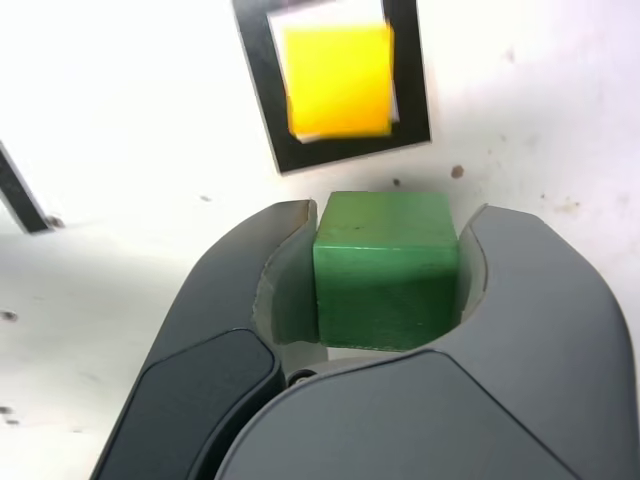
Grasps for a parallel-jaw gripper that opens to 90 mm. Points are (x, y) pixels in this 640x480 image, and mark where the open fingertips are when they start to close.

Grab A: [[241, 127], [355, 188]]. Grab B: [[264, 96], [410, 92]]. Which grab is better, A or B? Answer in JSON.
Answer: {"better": "B", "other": "slips"}

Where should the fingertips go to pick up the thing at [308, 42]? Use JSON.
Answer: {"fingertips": [[269, 80], [405, 75]]}

